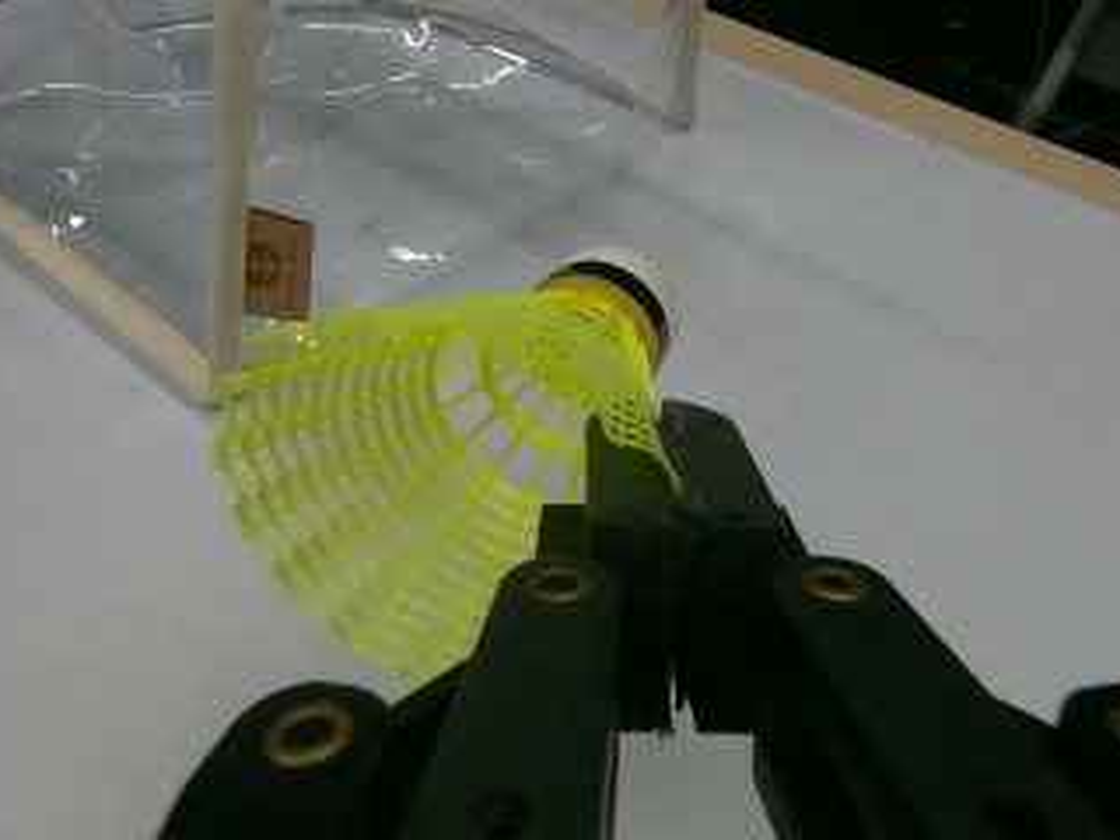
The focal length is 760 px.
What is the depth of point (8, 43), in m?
0.312
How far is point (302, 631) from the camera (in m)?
0.182
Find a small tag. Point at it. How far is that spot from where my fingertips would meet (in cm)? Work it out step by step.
Where the fingertips would meet: at (650, 463), depth ≈ 11.2 cm
Small tag: at (278, 236), depth ≈ 20.6 cm
Ahead = object depth - fingertip depth = 20.6 - 11.2 = 9.4 cm
Right of the fingertips ≈ -9.3 cm
Down from the fingertips ≈ -5.6 cm
Straight-line distance = sqrt(ahead^2 + right^2 + down^2) = sqrt(9.4^2 + (-9.3)^2 + (-5.6)^2) = 14.4 cm
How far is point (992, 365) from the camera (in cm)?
26.6
